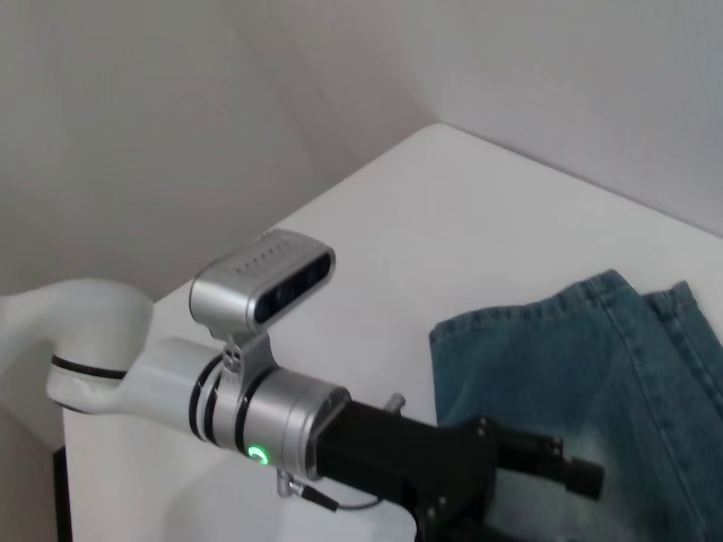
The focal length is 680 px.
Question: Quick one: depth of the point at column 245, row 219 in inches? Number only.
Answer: 61.8

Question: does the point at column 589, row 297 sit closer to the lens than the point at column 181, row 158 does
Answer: Yes.

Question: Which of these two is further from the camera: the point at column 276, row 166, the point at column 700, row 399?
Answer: point at column 276, row 166

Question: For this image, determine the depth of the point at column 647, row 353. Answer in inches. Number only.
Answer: 19.0

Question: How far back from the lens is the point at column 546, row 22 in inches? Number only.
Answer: 21.6

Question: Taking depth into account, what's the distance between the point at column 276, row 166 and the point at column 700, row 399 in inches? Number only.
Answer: 47.4

